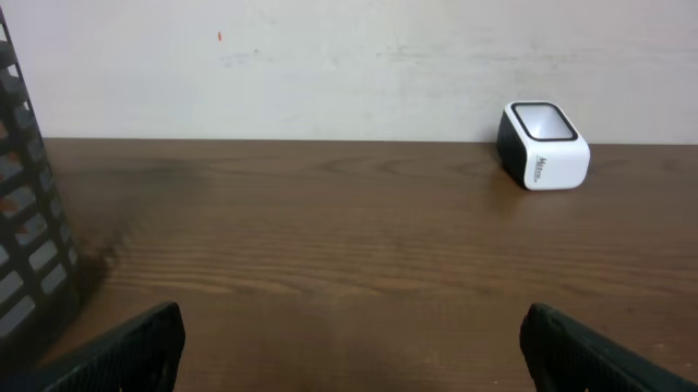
How far should the end effector advance along its axis to be level with the white barcode scanner?
Answer:
about 364 mm
To center the gripper on the white barcode scanner, go left or right?
Answer:
right
